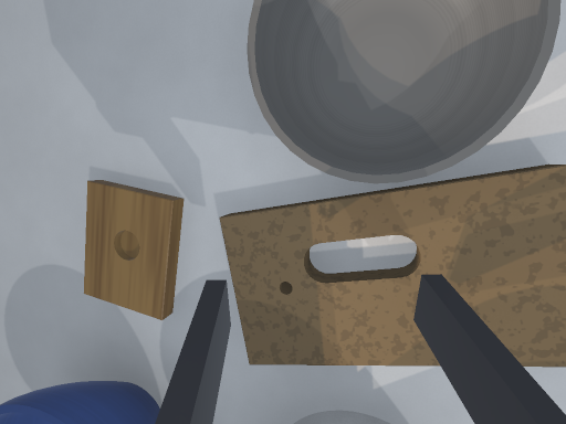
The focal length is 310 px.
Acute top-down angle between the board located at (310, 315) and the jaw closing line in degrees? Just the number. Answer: 9
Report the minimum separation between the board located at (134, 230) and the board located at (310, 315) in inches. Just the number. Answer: 1.1
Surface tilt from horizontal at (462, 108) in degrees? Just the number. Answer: 48
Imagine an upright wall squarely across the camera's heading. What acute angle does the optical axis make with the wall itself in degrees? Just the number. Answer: 18
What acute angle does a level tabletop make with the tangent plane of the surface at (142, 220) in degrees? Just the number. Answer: 0
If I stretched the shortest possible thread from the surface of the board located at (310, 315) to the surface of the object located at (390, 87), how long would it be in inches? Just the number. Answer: 0.4
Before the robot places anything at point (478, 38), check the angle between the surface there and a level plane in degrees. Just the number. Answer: 44
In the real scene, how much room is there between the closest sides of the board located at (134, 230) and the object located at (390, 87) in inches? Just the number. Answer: 2.8
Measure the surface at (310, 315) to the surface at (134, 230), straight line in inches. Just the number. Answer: 4.0
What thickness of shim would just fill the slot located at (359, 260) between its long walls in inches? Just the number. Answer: 0.7
